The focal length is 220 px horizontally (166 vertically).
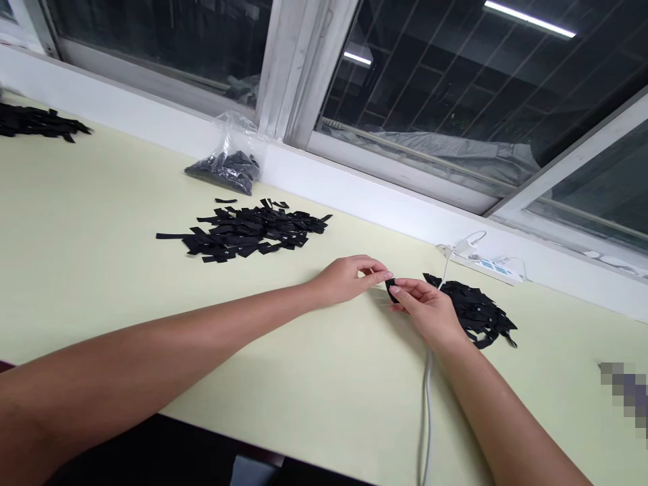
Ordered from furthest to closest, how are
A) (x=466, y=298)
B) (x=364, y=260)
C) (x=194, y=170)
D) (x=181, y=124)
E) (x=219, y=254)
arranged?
1. (x=181, y=124)
2. (x=194, y=170)
3. (x=466, y=298)
4. (x=219, y=254)
5. (x=364, y=260)

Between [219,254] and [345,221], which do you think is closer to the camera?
[219,254]

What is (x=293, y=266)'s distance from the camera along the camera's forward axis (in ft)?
1.257

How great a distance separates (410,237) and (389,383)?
0.491m

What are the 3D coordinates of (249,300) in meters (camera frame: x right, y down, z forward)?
(-0.081, 0.084, 0.244)

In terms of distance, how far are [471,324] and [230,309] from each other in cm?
42.4

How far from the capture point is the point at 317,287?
278 mm

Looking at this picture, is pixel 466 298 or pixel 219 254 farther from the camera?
pixel 466 298

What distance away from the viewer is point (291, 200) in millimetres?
612

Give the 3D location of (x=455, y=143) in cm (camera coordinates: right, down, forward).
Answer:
(45.9, -46.0, 72.3)

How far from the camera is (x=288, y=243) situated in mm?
443

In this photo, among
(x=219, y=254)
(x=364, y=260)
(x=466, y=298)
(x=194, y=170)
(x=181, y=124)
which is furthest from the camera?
(x=181, y=124)

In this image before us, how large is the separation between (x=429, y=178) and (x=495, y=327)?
541mm

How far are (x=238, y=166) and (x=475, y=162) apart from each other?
2.591 ft

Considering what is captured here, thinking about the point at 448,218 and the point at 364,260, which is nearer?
the point at 364,260

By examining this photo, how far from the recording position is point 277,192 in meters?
0.632

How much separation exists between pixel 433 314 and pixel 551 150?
113.9 cm

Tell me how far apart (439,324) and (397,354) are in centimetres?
8.2

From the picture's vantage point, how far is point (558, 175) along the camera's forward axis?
1.649 feet

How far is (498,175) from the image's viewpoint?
0.736 meters

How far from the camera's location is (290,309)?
0.837 feet

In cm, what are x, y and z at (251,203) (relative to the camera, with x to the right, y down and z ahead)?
(-17.6, -13.1, 53.9)

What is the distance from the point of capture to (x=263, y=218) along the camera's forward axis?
448 millimetres
